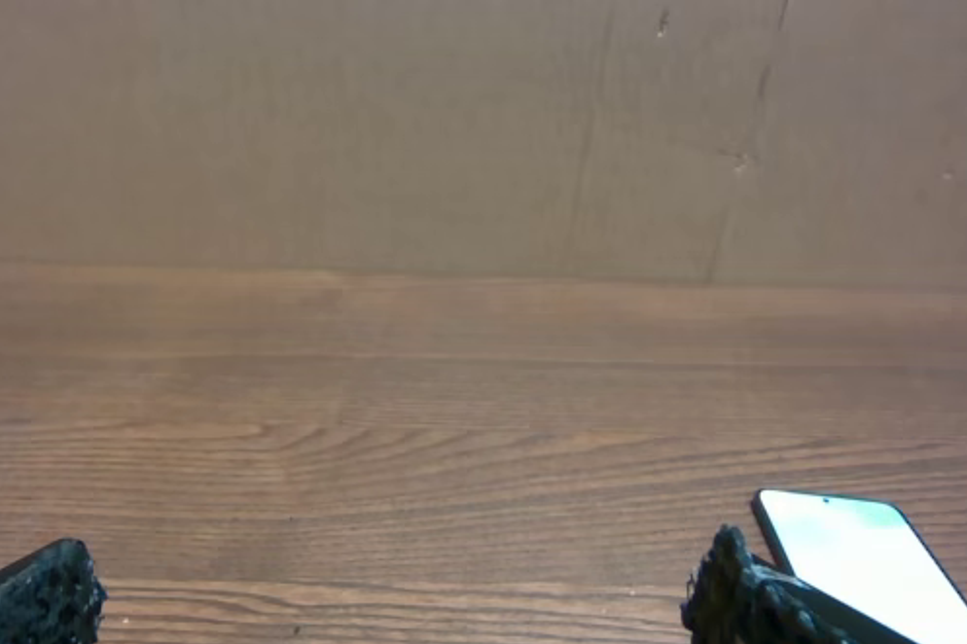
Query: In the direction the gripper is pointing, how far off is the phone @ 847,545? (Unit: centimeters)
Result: 17.4
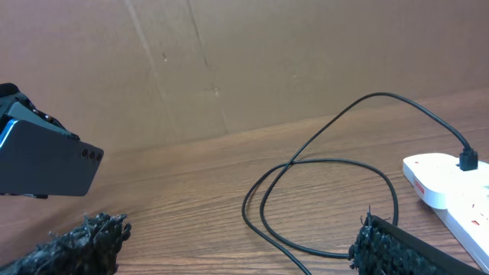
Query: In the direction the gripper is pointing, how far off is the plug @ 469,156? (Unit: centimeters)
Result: 15.3
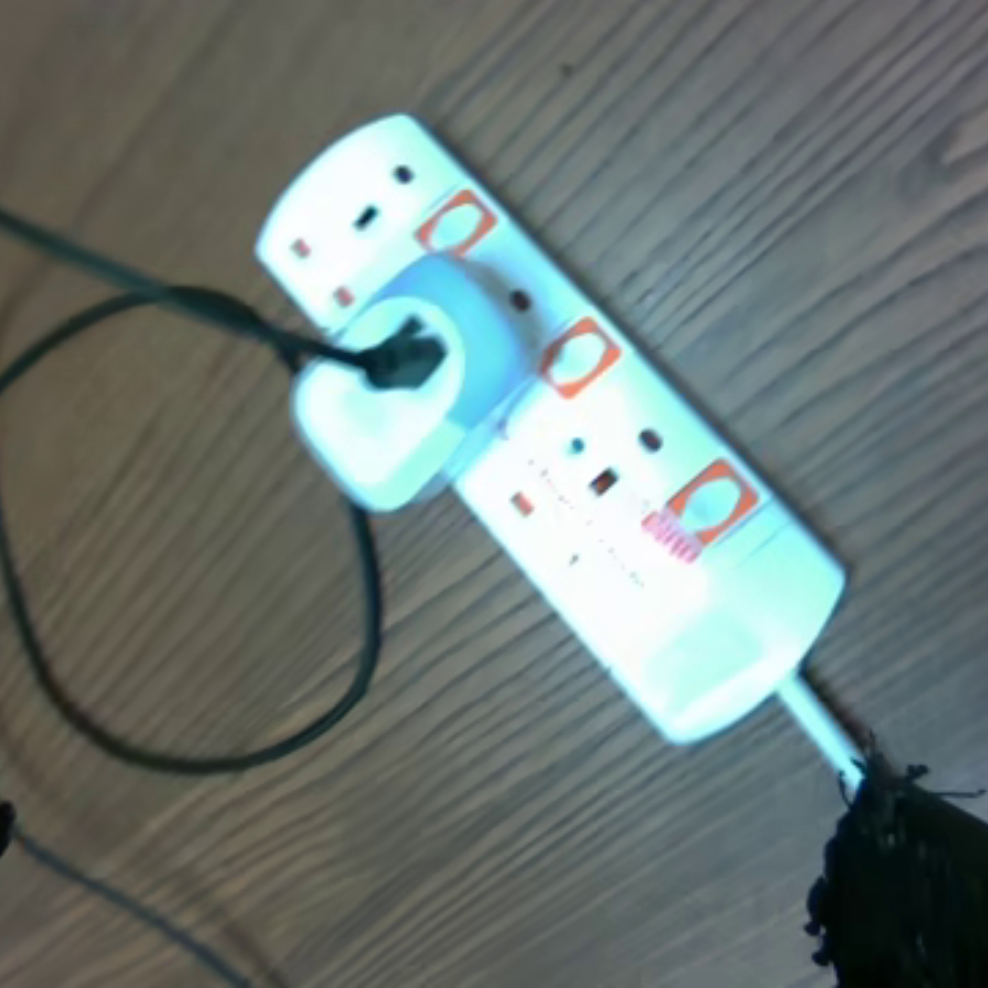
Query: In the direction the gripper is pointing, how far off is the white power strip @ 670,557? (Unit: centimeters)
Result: 14.4
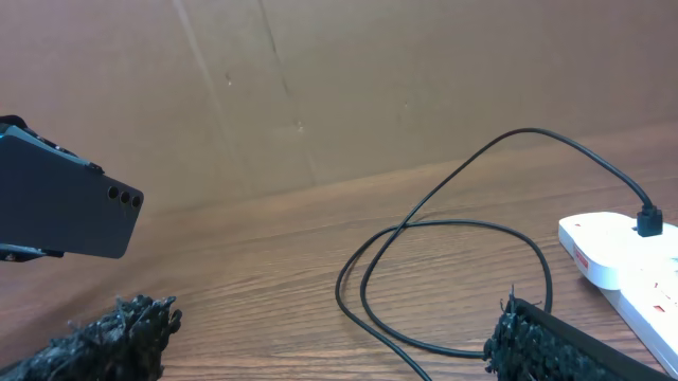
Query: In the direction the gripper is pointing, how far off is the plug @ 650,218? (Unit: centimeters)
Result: 15.3
